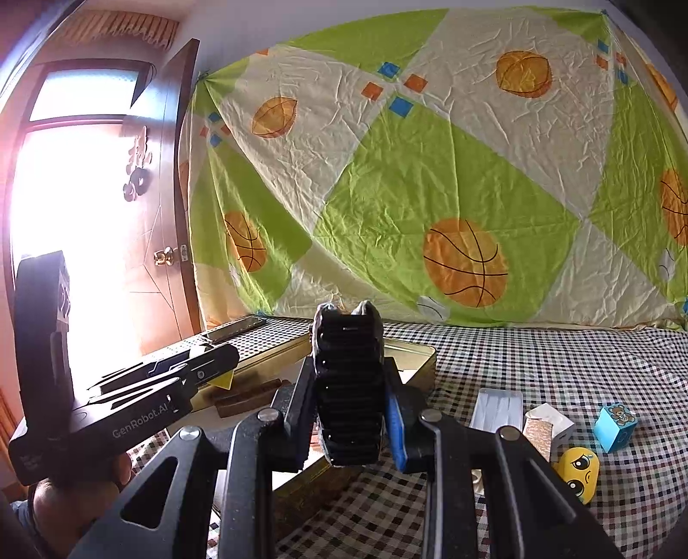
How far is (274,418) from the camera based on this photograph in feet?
0.250

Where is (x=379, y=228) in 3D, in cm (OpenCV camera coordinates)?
(6.0, -12.8, 48.4)

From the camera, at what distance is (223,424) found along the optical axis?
24.8 centimetres

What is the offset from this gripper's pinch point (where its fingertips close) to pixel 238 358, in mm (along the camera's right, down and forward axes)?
(-80, 8, 47)

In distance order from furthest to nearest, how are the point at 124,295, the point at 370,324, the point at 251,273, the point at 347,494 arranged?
the point at 124,295 → the point at 251,273 → the point at 347,494 → the point at 370,324

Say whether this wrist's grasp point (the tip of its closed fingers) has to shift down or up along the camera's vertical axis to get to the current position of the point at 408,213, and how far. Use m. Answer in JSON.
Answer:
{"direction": "up", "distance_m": 0.187}

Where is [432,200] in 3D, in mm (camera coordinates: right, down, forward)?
(150, -168, 428)

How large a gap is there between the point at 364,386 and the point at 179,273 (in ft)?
2.831

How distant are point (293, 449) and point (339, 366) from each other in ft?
0.128

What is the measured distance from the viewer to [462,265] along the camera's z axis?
43.3 centimetres

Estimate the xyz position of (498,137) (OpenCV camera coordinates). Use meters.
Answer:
(0.265, -0.277, 0.345)

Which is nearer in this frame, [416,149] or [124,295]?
[416,149]

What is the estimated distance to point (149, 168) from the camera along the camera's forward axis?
0.737m

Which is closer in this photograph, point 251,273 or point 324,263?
point 324,263

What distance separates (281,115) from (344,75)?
0.177 m

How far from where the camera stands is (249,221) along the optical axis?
615 mm

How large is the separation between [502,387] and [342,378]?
0.917 ft

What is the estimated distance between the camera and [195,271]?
705mm

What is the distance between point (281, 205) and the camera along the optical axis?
586mm

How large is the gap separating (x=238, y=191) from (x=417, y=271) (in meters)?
0.489

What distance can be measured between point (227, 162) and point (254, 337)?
478mm

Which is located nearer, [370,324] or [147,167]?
[370,324]

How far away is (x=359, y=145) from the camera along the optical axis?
455mm

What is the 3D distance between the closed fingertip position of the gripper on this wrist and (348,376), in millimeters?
30

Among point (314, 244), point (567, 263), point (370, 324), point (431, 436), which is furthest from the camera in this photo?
point (314, 244)

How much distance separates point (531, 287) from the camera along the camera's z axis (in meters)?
0.385

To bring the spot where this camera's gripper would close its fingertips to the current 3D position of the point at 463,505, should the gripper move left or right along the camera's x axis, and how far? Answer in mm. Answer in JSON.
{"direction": "right", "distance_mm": 25}
